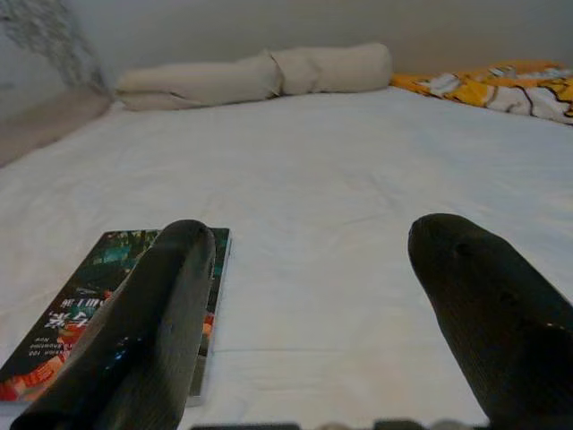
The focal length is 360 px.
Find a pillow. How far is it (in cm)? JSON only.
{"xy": [325, 66], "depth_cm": 106.3}
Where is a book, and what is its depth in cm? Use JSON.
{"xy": [32, 367], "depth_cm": 25.8}
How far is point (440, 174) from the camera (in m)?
0.533
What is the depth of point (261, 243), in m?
0.400
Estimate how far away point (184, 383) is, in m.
0.078
